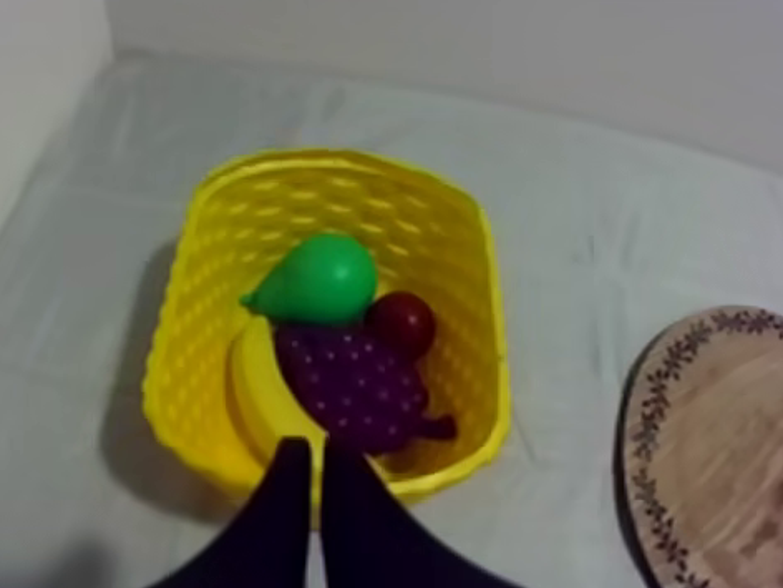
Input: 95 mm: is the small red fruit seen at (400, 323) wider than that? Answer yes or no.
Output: No
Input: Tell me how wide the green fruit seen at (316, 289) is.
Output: 71 mm
